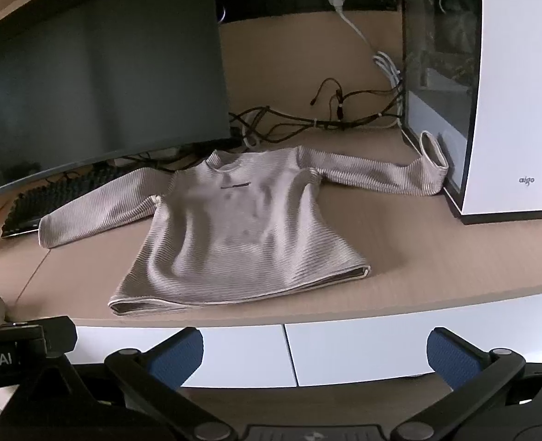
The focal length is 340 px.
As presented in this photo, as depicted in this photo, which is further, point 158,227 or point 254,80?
point 254,80

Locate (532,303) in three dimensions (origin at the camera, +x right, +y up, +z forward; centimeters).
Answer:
(34.3, -10.4, 35.3)

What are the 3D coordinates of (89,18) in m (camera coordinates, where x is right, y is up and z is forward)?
(-0.361, 0.393, 0.519)

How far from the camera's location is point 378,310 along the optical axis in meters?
0.371

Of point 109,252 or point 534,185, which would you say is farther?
point 109,252

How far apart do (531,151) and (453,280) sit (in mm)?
223

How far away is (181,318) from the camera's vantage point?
1.315ft

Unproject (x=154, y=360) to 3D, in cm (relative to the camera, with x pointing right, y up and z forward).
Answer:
(-3.5, -4.0, 9.2)

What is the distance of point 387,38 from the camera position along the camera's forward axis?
0.680 m

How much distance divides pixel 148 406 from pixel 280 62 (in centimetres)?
78.4

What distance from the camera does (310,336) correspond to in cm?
40.0

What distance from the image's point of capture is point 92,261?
20.55 inches

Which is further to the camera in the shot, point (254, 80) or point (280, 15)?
point (254, 80)

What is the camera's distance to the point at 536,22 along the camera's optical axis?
0.277m

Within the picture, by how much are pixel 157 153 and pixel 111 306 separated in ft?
1.575

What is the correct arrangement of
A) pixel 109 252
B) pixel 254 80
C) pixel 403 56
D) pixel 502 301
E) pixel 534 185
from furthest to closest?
pixel 254 80 → pixel 403 56 → pixel 109 252 → pixel 534 185 → pixel 502 301

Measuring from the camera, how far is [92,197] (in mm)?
619

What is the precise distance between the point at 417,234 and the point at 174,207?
393mm

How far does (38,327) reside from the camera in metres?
0.097

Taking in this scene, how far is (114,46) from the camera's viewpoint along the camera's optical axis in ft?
1.801

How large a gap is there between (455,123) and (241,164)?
1.330ft

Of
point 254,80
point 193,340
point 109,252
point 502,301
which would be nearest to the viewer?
point 193,340
